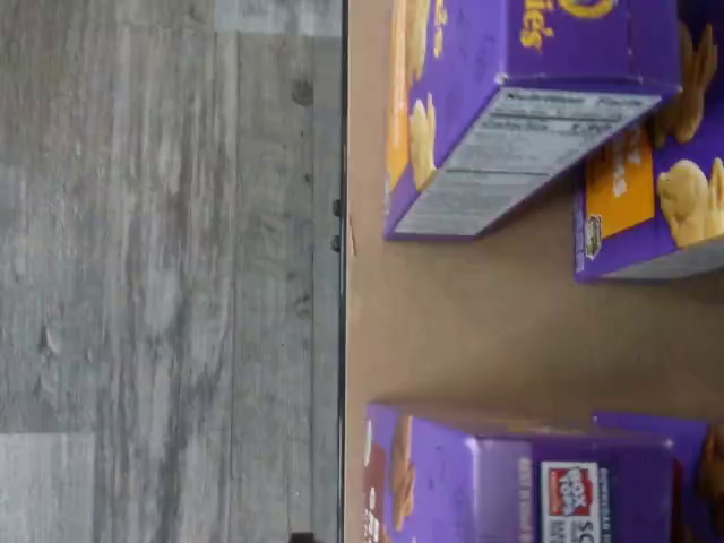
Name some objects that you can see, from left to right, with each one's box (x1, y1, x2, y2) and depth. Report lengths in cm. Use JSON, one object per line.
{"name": "purple cracker box", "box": [363, 404, 674, 543], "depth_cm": 17.1}
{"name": "purple cracker box", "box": [385, 0, 681, 239], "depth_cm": 17.7}
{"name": "purple cracker box", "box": [575, 0, 724, 281], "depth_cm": 29.4}
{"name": "purple cracker box", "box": [594, 412, 722, 543], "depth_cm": 28.1}

